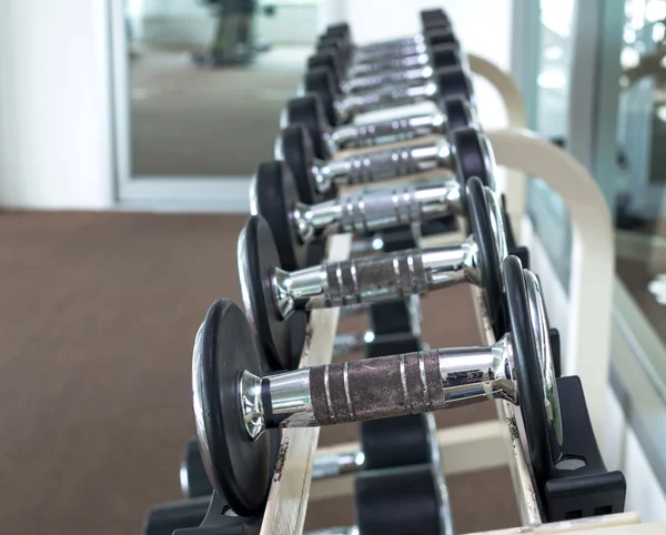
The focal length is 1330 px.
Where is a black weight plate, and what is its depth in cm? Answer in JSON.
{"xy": [528, 370], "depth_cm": 77.1}
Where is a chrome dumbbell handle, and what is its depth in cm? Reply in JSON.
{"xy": [380, 387], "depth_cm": 82.7}
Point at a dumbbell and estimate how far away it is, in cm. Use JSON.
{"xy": [365, 390], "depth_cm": 82.9}
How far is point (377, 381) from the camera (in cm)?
82.7
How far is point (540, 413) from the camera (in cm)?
77.5
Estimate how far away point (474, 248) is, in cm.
94.5
